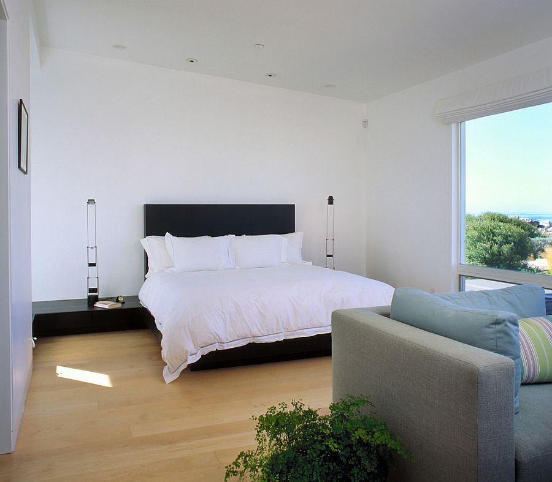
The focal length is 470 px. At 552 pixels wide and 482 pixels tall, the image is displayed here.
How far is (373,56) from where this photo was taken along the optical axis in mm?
4562

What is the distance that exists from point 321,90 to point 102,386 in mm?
4296

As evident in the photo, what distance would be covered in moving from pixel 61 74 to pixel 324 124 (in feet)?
10.4

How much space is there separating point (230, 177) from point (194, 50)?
5.09 ft

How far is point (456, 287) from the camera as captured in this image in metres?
5.05

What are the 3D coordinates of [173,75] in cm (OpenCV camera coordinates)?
(-116, -187, 527)

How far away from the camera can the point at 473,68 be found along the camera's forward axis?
4.71 meters

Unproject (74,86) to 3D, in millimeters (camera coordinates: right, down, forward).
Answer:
(-2102, -1613, 4867)

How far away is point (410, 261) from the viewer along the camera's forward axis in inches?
223

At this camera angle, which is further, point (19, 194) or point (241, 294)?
point (241, 294)

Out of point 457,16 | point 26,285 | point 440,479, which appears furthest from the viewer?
point 457,16

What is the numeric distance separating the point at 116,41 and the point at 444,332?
4.07 meters

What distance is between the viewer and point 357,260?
648 centimetres

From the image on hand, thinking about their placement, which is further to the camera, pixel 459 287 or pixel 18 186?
pixel 459 287

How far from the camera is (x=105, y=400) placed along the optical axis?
2988 mm

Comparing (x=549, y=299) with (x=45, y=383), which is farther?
(x=45, y=383)

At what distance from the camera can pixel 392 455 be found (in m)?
1.73

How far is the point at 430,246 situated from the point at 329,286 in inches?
79.1

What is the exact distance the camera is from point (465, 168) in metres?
4.97

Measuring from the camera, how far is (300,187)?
6.05 metres

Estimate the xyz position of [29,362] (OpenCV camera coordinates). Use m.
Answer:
(-1.73, 0.86, 3.28)

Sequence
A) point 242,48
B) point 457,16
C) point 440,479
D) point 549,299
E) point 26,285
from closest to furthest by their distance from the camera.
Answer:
point 440,479 → point 549,299 → point 26,285 → point 457,16 → point 242,48

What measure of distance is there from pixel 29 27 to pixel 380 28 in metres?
2.70
